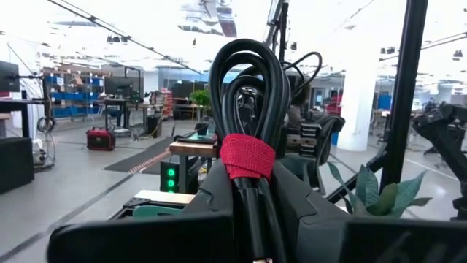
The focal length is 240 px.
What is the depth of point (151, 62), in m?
5.32
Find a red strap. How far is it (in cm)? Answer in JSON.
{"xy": [246, 154], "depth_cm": 9.4}
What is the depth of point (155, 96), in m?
5.31
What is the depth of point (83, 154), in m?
4.04
